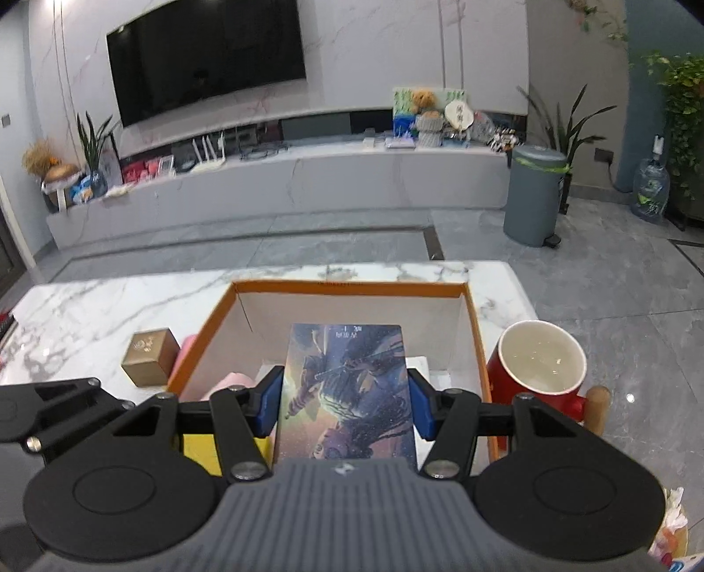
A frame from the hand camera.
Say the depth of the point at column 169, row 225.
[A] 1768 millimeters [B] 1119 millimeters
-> A
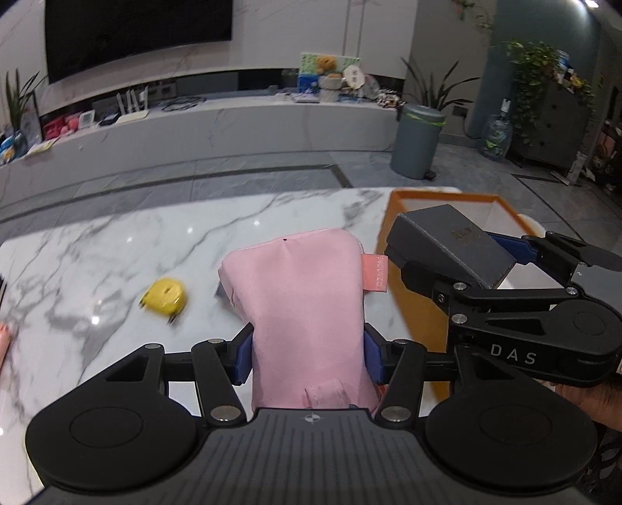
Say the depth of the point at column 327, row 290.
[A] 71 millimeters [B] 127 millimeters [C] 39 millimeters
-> B
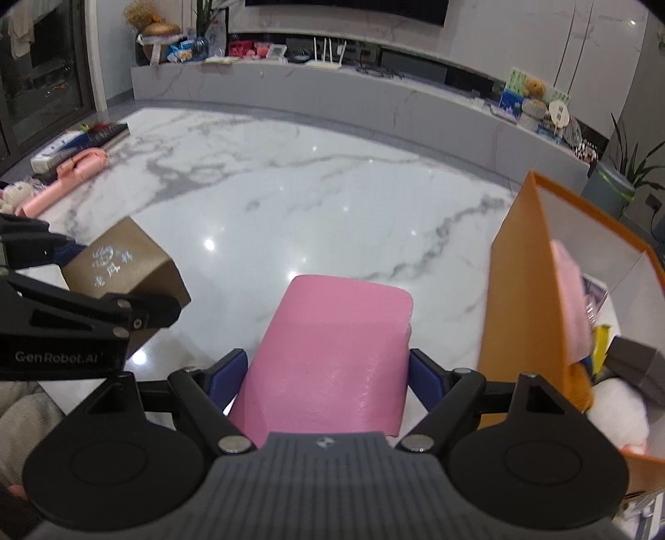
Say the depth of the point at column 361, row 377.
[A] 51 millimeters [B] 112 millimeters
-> B
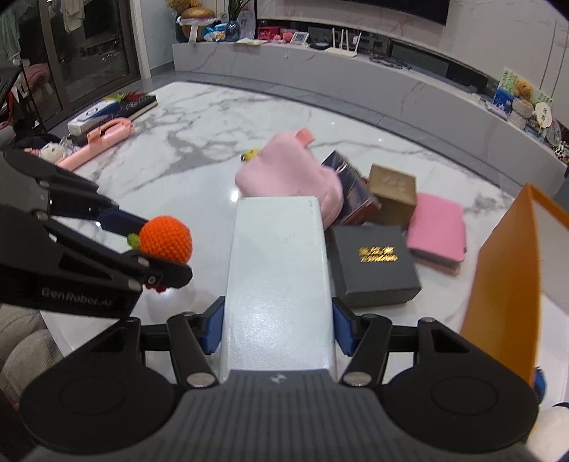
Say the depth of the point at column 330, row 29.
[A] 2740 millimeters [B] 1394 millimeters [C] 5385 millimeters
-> B
